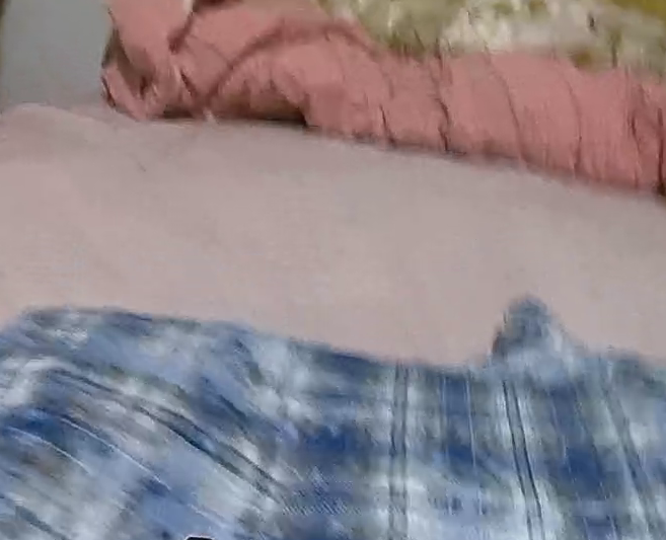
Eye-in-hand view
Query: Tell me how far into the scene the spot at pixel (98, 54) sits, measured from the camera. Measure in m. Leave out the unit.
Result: 1.347
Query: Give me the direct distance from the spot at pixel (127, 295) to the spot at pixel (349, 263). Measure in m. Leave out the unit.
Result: 0.168
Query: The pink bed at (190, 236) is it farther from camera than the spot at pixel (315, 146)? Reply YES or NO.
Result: NO
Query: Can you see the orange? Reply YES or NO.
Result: NO
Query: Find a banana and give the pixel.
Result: Not found
